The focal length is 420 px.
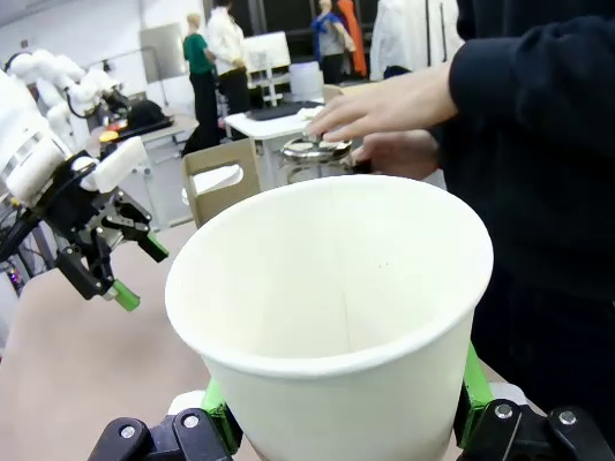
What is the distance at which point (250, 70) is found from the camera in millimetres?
4715

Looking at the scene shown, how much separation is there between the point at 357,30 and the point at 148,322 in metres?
5.709

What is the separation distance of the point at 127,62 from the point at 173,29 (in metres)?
0.833

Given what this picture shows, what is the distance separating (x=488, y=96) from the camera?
1.020ft

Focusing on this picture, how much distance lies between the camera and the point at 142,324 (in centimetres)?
57.1

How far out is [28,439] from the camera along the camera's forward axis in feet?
1.255

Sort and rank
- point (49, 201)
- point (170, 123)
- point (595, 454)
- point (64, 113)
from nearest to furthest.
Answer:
point (595, 454)
point (49, 201)
point (170, 123)
point (64, 113)

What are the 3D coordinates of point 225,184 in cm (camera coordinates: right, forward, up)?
(-10.1, 51.2, 5.7)

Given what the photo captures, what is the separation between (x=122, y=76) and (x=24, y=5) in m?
1.893

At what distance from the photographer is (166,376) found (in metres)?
0.468

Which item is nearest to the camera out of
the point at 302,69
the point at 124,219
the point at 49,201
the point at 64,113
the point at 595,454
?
the point at 595,454

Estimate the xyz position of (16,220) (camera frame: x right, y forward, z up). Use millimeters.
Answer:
(-318, 382, 14)

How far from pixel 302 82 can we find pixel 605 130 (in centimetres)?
446.8

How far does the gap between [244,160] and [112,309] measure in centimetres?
33.4

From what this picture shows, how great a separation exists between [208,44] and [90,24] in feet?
8.331

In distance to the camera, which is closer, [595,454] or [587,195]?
[595,454]

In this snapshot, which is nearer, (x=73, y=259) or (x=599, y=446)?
(x=599, y=446)

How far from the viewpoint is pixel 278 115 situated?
178.4cm

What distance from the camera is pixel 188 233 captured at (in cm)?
82.5

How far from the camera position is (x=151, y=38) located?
17.721ft

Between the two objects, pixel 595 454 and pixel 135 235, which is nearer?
pixel 595 454

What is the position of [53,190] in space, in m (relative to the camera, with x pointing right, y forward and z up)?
(-0.272, 0.392, 0.044)

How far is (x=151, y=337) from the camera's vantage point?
540mm
